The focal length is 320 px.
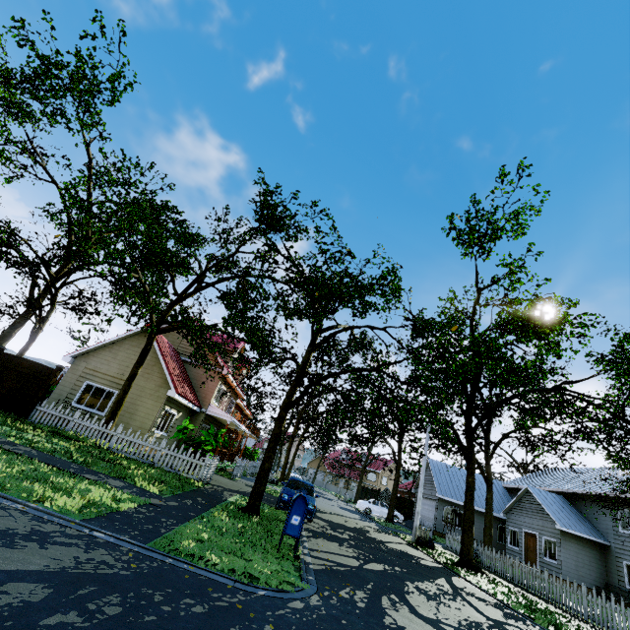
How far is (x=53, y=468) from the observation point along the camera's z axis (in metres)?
7.74

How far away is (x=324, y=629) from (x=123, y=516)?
4403mm

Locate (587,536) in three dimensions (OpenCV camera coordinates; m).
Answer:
(18.37, 14.99, 21.27)

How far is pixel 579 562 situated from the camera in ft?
68.9

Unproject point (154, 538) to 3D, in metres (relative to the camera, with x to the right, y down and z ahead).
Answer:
(-2.89, 4.03, 5.66)

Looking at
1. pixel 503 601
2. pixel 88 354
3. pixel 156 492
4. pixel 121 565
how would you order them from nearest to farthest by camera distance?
pixel 121 565 < pixel 156 492 < pixel 503 601 < pixel 88 354

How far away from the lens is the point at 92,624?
299 cm

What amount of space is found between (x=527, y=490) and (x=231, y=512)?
2680 cm

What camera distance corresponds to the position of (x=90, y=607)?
3225 mm

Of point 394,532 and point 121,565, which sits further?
point 394,532

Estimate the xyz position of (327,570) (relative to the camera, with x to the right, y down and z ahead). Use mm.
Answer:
(289, 6006, 7406)

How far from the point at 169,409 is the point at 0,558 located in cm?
1606

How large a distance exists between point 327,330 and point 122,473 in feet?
29.0

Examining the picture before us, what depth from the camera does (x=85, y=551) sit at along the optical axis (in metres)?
4.38

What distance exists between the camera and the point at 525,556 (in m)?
24.0

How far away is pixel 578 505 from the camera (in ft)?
79.7

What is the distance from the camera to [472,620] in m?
7.27

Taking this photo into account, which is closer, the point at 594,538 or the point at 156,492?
the point at 156,492

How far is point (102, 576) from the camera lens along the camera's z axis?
3896 mm

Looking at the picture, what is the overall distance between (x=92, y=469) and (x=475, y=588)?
13.9 m

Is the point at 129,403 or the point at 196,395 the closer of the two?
the point at 129,403

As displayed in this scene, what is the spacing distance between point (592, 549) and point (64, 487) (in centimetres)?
3079

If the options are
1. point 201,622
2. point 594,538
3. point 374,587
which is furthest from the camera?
point 594,538
